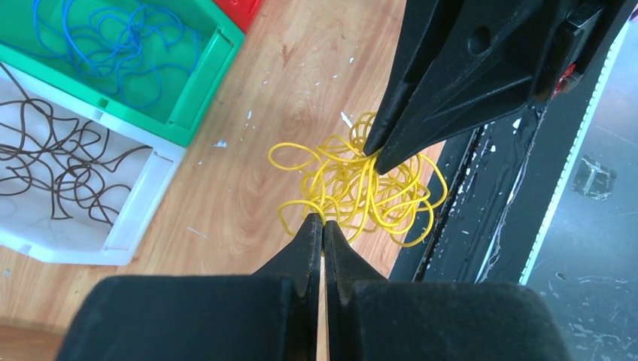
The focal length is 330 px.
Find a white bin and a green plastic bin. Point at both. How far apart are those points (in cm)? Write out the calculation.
White bin: pixel (78, 240), depth: about 26.2 cm
Green plastic bin: pixel (171, 118), depth: about 28.2 cm
Difference in the image plane: about 12.3 cm
Depth difference = 28.2 - 26.2 = 2.0 cm
Total distance = sqrt(difference in the image plane^2 + depth difference^2) = sqrt(12.3^2 + 2.0^2) = 12.5 cm
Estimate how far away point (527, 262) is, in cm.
39.1
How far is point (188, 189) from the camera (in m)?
0.330
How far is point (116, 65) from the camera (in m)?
0.308
